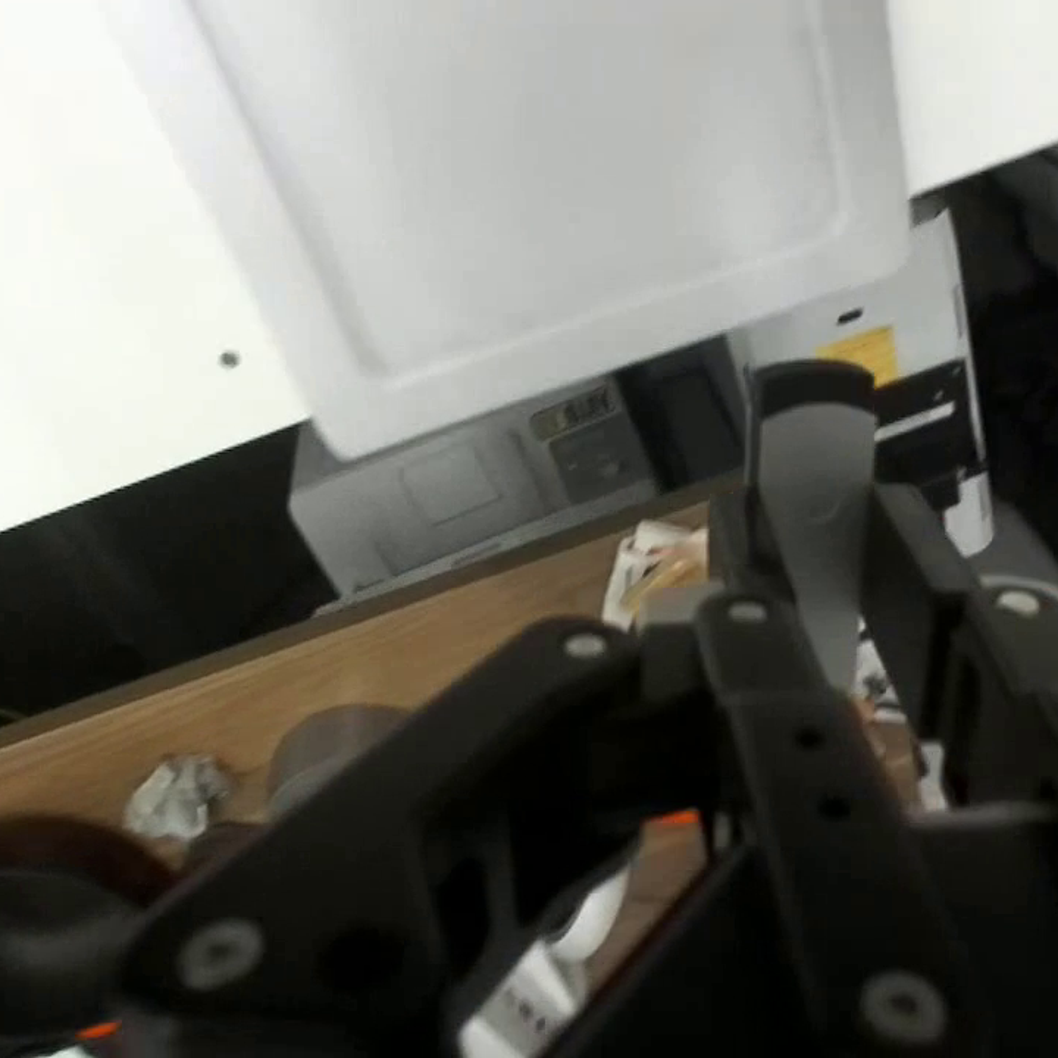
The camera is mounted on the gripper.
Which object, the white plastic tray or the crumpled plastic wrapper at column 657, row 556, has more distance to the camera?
The crumpled plastic wrapper
